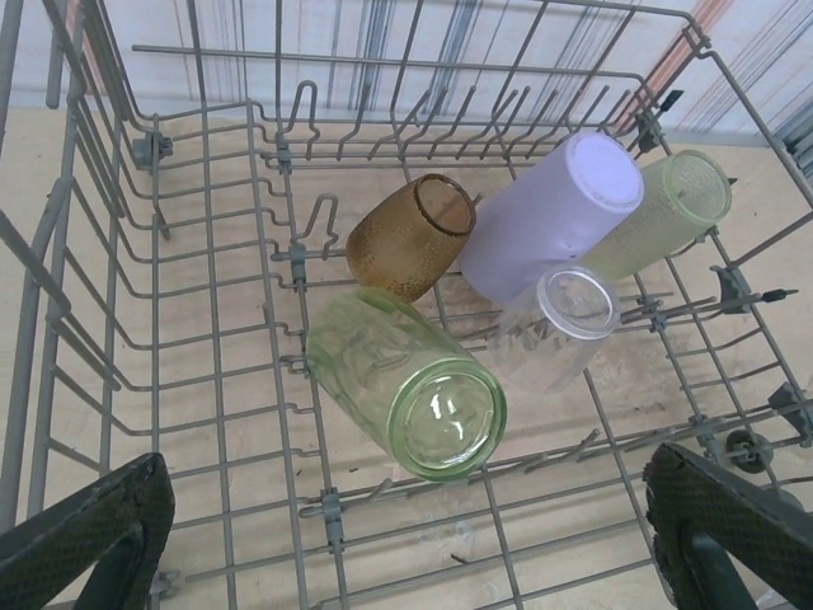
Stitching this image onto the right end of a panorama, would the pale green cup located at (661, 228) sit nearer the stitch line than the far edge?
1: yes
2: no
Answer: 2
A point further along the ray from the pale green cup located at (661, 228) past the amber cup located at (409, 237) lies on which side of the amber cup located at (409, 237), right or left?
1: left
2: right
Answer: 1
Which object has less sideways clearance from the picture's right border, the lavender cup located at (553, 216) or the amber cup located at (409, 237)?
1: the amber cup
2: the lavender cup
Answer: 2
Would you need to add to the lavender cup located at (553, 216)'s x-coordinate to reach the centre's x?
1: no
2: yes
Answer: 1
